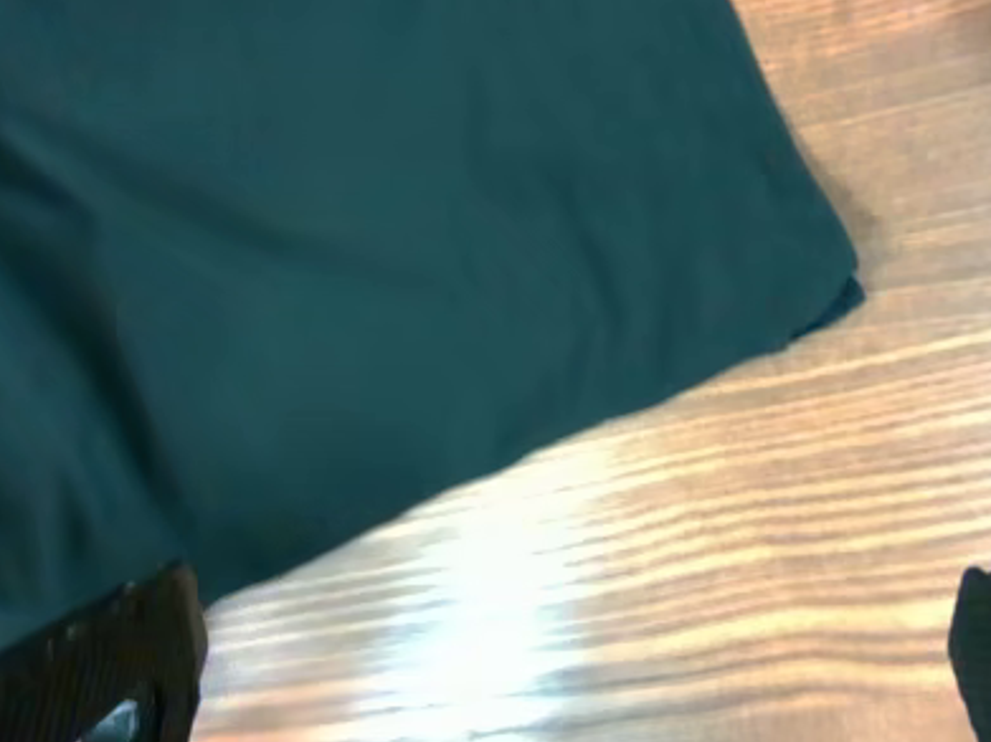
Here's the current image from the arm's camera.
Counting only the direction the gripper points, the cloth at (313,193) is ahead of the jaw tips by 281 millimetres.
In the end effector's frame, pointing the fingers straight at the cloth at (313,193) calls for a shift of 128 millimetres left and 36 millimetres down.
